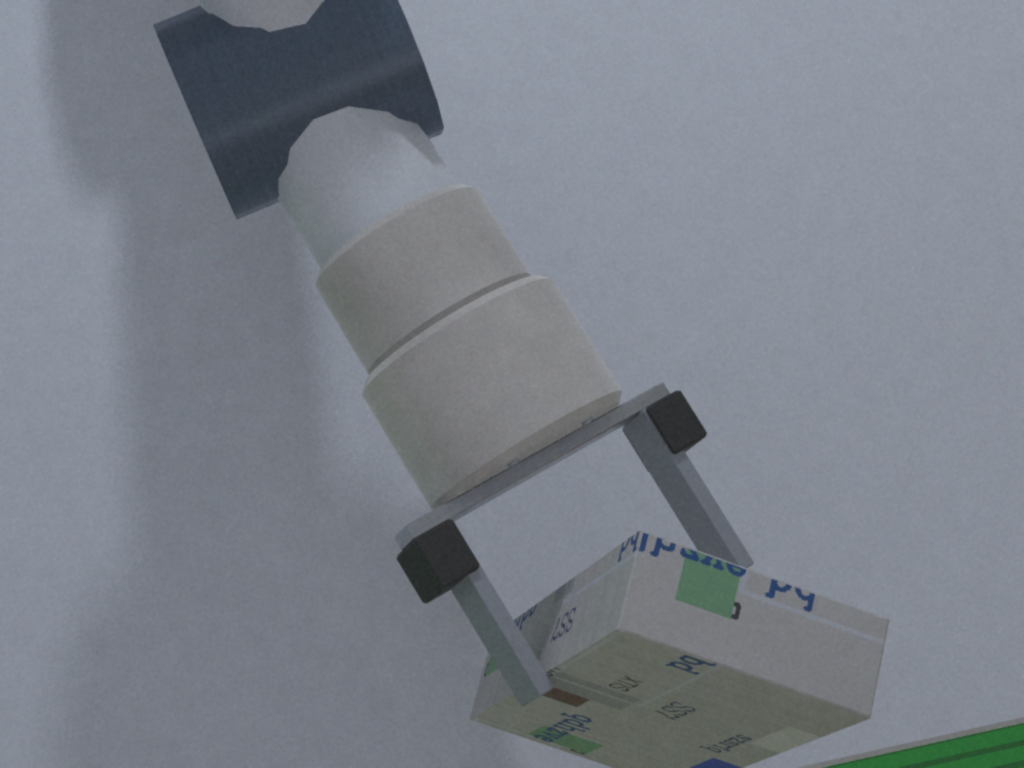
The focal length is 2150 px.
What's the distance from my viewpoint to the surface at column 607, row 669? 74.5 cm.
What's the distance from my viewpoint to the surface at column 382, row 422? 79.8 cm.
What's the distance from my viewpoint to the surface at column 597, row 455? 94.8 cm.
What's the distance from my viewpoint to the surface at column 581, row 567? 93.8 cm.
